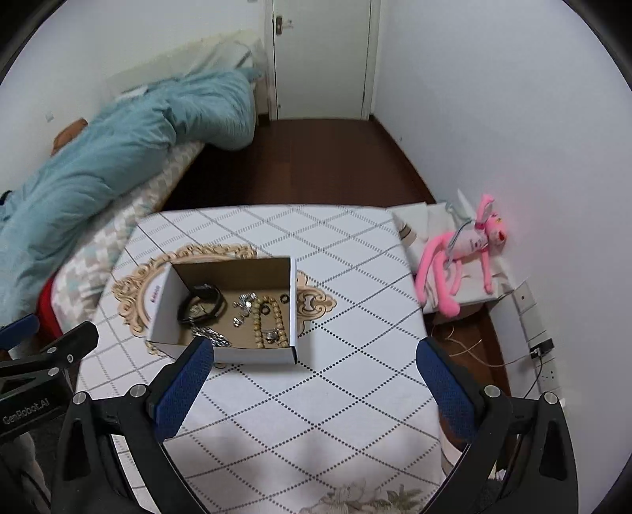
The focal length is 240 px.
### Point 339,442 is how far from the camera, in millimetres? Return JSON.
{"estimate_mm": 233}

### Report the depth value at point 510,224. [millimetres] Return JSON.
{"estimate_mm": 579}

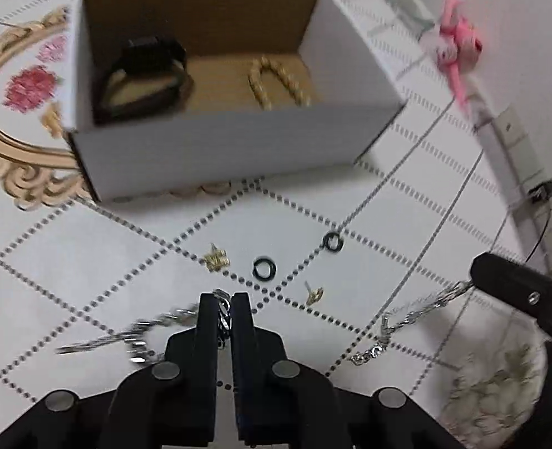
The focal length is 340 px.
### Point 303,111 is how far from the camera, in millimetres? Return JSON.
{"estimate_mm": 156}

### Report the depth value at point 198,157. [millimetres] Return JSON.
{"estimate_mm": 169}

